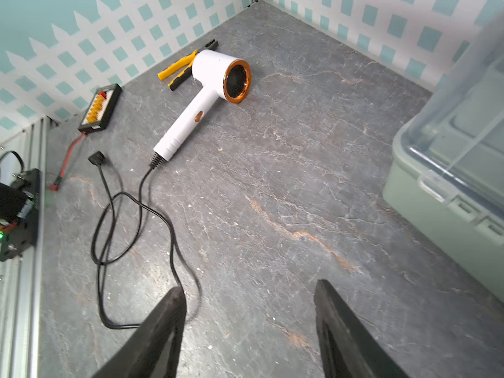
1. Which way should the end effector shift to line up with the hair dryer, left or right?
Left.
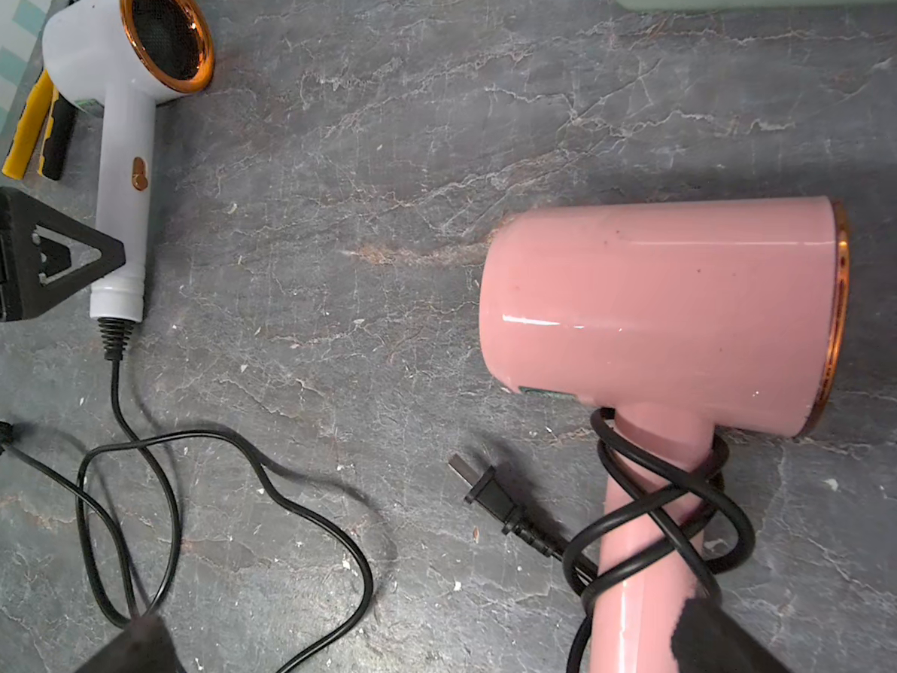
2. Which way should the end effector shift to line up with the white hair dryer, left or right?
Left.
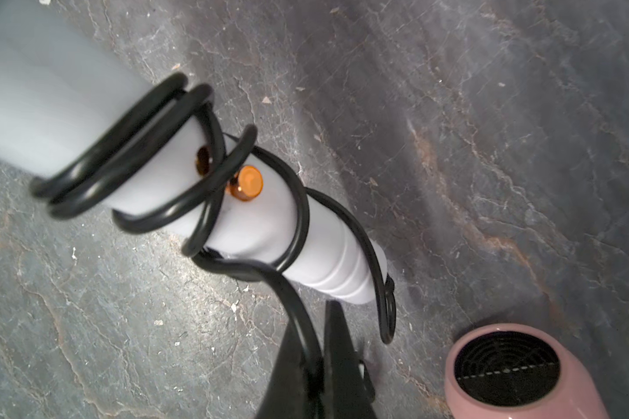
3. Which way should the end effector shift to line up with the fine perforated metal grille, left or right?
Right.
